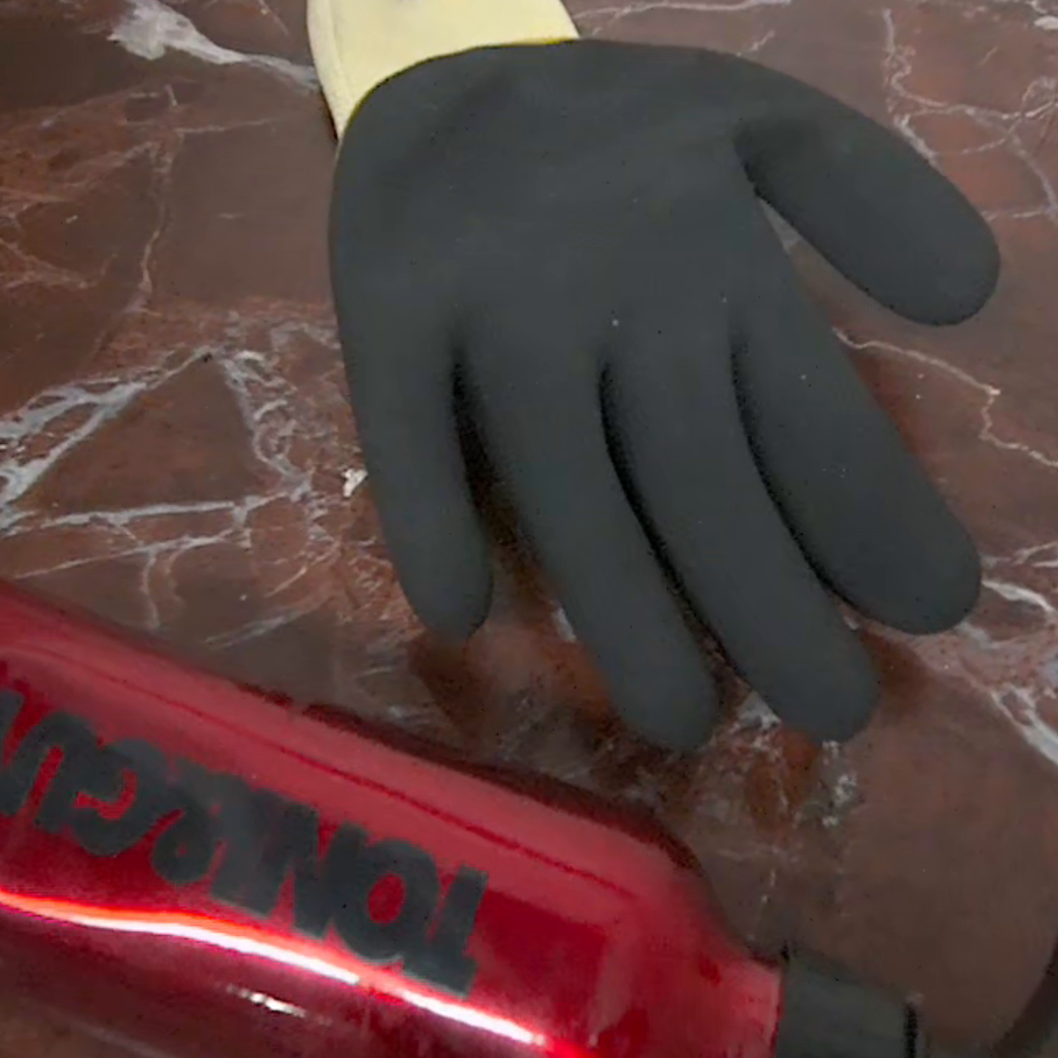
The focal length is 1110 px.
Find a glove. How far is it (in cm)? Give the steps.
Pixel: (568, 300)
Endpoints: (343, 349), (990, 289)
Span in pixels = sqrt((990 - 343)^2 + (349 - 289)^2) = 650 px
Physical span: about 13.1 cm
Depth = focal length * physical span / span in pixels = 1110 * 13.1 / 650 = 22.4 cm
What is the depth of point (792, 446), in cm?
20.6
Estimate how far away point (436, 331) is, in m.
0.202
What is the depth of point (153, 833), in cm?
13.0
